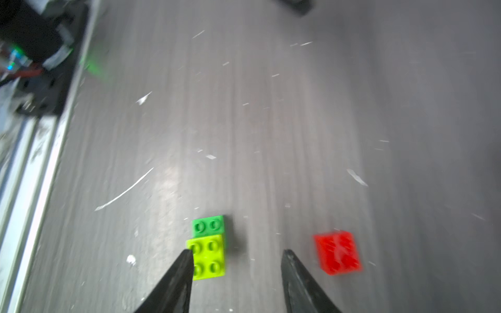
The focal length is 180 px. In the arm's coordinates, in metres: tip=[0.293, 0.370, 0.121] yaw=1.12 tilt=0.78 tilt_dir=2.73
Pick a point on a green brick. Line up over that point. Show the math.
Green brick: pixel (207, 248)
Where the gripper would land: (246, 238)
Gap right in the picture ≈ -0.034 m
Gap up in the picture ≈ -0.005 m
Picture right, in the arm's axes = (cos(yaw), sin(yaw)) = (cos(1.12), sin(1.12)) = (0.436, 0.900)
Picture up, in the arm's axes = (-sin(yaw), cos(yaw)) = (-0.900, 0.436)
Move = gap right · picture right + gap up · picture up = -0.034 · (0.436, 0.900) + (-0.005) · (-0.900, 0.436) = (-0.010, -0.033) m
New position = tip + move = (0.293, 0.370) + (-0.010, -0.033) = (0.283, 0.337) m
Length of the move = √((-0.010)² + (-0.033)²) = 0.034 m
Lined up before the move (within 0.02 m)? 0.034 ≥ 0.02, so no
